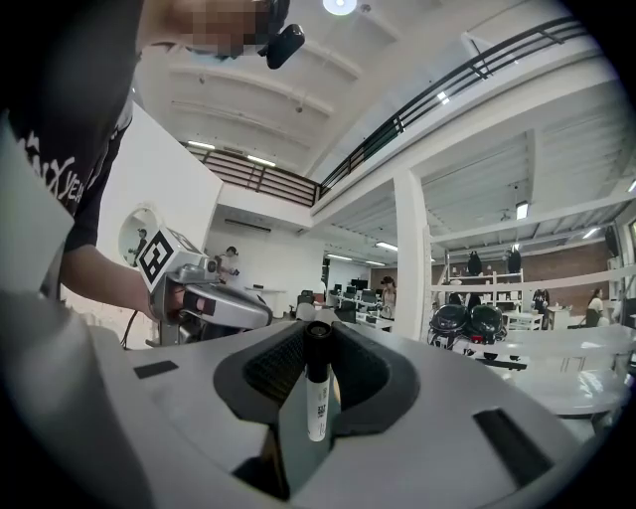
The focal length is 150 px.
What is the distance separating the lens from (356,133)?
3548 millimetres

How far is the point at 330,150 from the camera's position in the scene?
12.415ft

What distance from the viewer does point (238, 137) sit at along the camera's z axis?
4.472 m

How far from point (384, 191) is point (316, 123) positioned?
4.077m

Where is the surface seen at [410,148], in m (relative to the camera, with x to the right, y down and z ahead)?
(0.996, -1.132, 1.284)

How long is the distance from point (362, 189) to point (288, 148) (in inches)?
186.43

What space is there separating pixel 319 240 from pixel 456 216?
3724 millimetres

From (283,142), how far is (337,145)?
220.2cm

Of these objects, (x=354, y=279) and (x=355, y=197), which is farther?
(x=354, y=279)

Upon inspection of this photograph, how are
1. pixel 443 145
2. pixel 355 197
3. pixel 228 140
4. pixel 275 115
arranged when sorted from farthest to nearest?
pixel 228 140
pixel 275 115
pixel 355 197
pixel 443 145

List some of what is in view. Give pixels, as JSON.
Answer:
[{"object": "black cap", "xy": [318, 348]}]

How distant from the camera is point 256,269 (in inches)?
150.40

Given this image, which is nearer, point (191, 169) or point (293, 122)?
point (191, 169)

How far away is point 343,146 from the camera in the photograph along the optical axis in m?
4.034

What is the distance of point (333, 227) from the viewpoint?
12.533 feet

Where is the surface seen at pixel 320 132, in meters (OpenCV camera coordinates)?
(0.050, -4.039, 4.255)

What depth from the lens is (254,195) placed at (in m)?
2.974

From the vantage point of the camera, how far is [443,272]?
1340 millimetres
